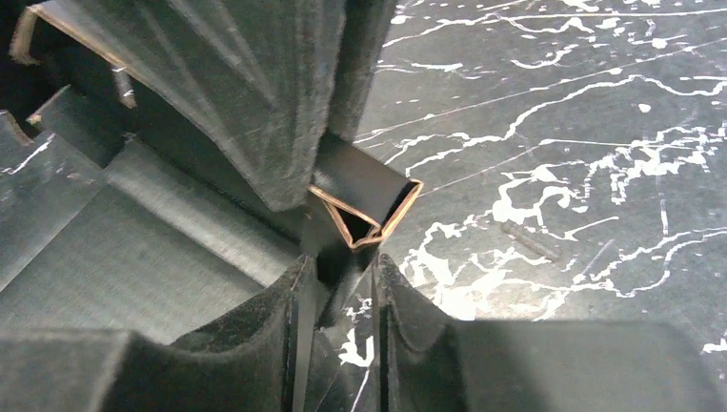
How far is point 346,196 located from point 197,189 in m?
0.121

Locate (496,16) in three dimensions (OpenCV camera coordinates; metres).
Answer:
(0.080, -0.114, 0.249)

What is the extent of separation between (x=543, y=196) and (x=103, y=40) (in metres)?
0.189

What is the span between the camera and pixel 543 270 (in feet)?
0.628

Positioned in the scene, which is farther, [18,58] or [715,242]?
[715,242]

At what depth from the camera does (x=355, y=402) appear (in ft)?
0.561

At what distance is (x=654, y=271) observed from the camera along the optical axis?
7.53 inches

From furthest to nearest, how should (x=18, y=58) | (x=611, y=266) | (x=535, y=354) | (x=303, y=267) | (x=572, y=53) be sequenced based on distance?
(x=572, y=53) > (x=611, y=266) > (x=18, y=58) > (x=303, y=267) > (x=535, y=354)

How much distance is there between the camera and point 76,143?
0.617 ft

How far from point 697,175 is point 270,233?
219 millimetres

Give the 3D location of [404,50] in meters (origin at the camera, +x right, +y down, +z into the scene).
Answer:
(0.024, -0.090, 0.240)

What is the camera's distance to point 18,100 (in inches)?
6.24

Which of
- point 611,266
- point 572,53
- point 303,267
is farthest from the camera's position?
point 572,53

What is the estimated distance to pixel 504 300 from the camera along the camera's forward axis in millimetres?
186

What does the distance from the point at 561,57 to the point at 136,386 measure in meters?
0.263

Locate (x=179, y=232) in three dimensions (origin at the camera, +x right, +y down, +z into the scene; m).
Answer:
(-0.089, 0.013, 0.199)

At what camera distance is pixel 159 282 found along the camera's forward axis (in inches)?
7.49

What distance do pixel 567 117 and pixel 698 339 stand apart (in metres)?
0.121

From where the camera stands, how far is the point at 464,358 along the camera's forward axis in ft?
0.106

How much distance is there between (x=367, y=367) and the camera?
17.6cm

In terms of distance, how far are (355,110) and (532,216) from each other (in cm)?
11.9

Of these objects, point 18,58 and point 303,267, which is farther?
point 18,58

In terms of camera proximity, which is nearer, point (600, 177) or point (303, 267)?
point (303, 267)
